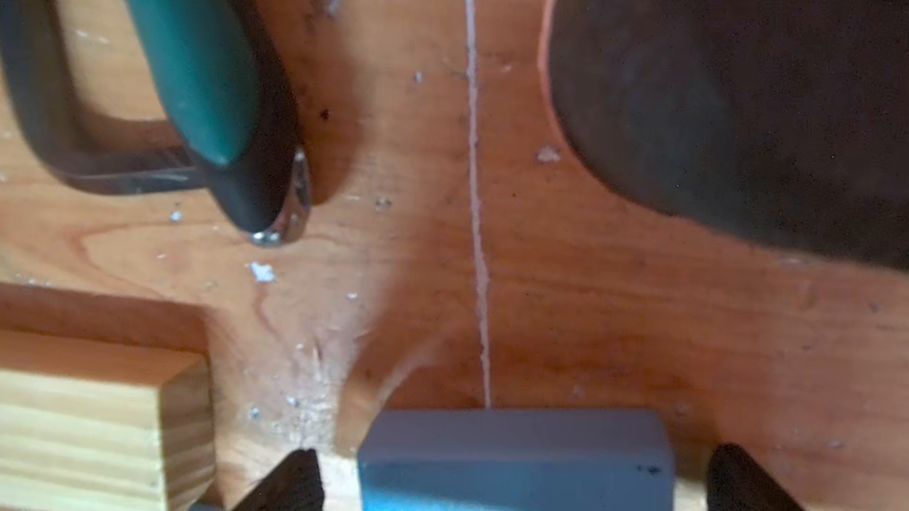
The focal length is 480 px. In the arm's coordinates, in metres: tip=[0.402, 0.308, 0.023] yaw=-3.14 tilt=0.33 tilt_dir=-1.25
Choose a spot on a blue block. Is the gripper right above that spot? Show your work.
Blue block: at (512, 504)
Where the gripper would land: (520, 474)
Error right in the picture ≈ 0.000 m
Error up in the picture ≈ 0.002 m
Picture right, in the arm's axes = (cos(yaw), sin(yaw)) = (cos(-3.14), sin(-3.14)) = (-1.000, -0.002)
Picture up, in the arm's axes = (-sin(yaw), cos(yaw)) = (0.002, -1.000)
Move = error right × picture right + error up × picture up = 0.000 × (-1.000, -0.002) + 0.002 × (0.002, -1.000) = (0.000, -0.002) m
New position = tip + move = (0.402, 0.308) + (0.000, -0.002) = (0.402, 0.306) m
Distance to move = √(0.000² + (-0.002)²) = 0.002 m
Lined up (within 0.02 m)? 0.002 < 0.02, so yes
